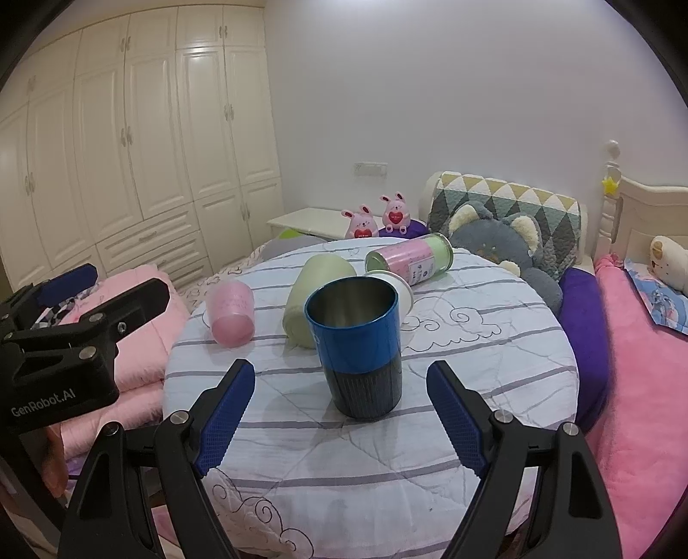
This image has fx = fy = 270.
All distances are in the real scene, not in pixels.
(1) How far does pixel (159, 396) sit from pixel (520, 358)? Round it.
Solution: 78cm
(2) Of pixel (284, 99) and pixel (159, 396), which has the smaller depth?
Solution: pixel (159, 396)
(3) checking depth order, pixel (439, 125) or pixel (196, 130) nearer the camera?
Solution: pixel (439, 125)
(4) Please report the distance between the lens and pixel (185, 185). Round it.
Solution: 152cm
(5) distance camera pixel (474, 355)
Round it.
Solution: 26cm
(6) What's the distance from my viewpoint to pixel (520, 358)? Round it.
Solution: 24cm
